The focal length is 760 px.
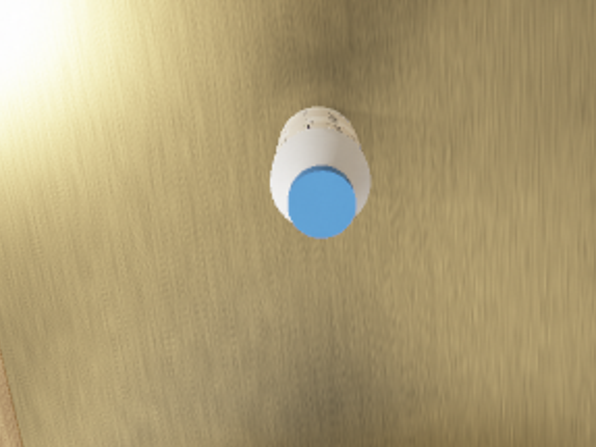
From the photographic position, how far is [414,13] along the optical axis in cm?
45.5

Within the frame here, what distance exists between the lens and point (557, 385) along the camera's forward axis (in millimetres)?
517

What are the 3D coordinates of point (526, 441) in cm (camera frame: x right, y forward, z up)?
(16.1, 52.8, -15.4)

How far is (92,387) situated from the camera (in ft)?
1.714

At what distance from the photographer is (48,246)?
496 millimetres

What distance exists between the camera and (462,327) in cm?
50.6

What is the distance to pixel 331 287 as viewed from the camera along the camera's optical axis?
50.1 cm

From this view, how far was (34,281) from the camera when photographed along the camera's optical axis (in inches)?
19.79

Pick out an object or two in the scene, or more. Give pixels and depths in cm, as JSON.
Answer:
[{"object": "bottle", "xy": [320, 186], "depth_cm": 32.7}]

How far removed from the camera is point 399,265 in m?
0.496
